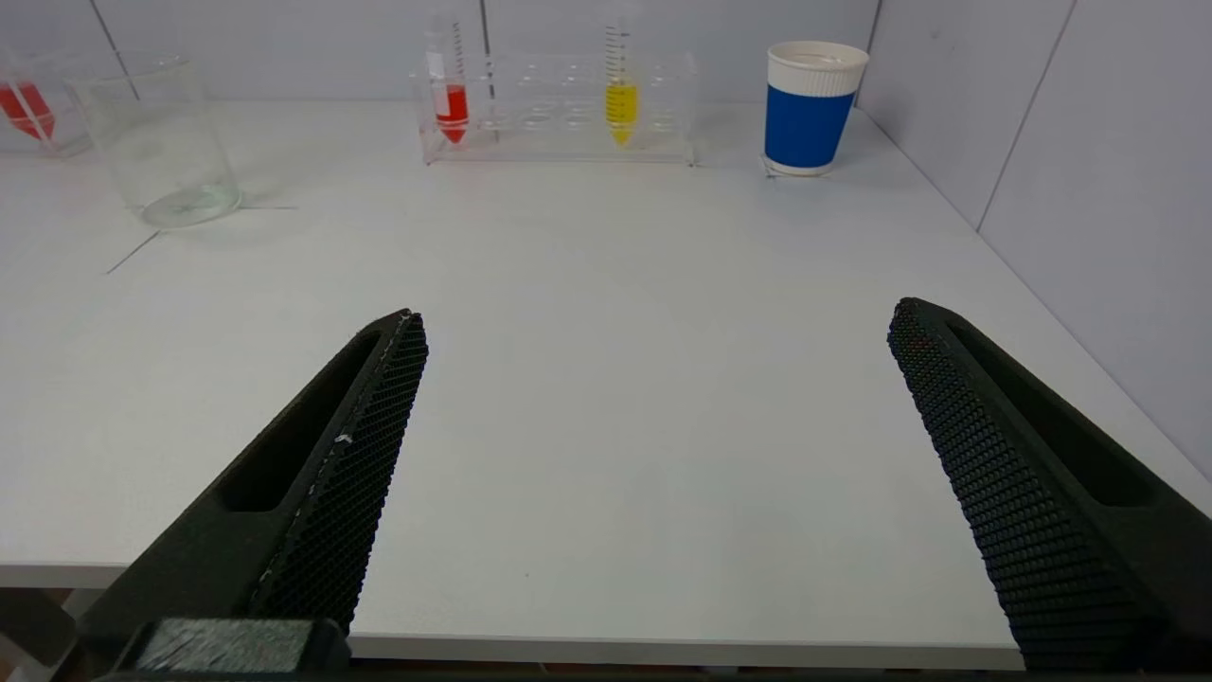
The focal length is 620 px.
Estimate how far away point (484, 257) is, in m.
0.42
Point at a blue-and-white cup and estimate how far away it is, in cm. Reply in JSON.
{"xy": [814, 74], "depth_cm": 46.1}
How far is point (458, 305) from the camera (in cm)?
37.3
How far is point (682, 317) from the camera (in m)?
0.36
